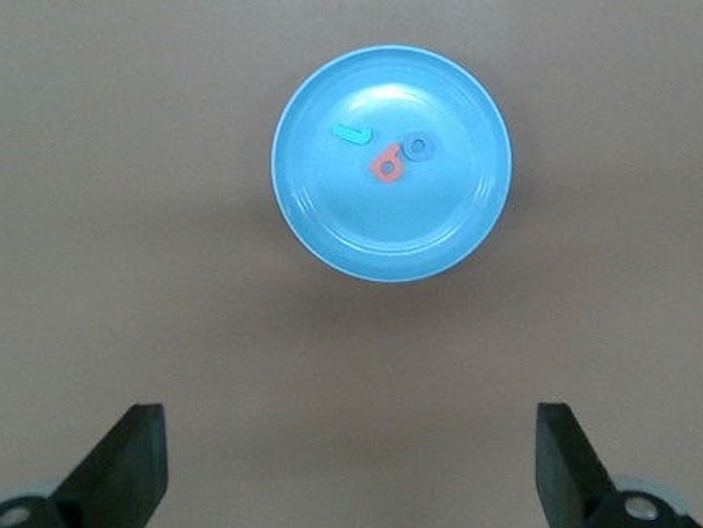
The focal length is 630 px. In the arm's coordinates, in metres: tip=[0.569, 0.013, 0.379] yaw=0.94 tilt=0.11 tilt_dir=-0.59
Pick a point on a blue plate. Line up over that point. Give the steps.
Blue plate: pixel (390, 143)
Where the gripper would land: (378, 167)
Offset right in the image ≈ 0.010 m
Offset up in the image ≈ 0.020 m
Image right, in the arm's axes = (cos(yaw), sin(yaw)) = (cos(0.94), sin(0.94)) = (0.590, 0.808)
Image up, in the arm's axes = (-sin(yaw), cos(yaw)) = (-0.808, 0.590)
Move = offset right * image right + offset up * image up = 0.010 * (0.590, 0.808) + 0.020 * (-0.808, 0.590) = (-0.010, 0.020) m
Target = tip + move = (0.569, 0.013) + (-0.010, 0.020) = (0.559, 0.033) m
Distance to move = sqrt((-0.010)^2 + 0.020^2) = 0.022 m
Lined up to begin with (within 0.02 m)? 0.022 >= 0.02, so no
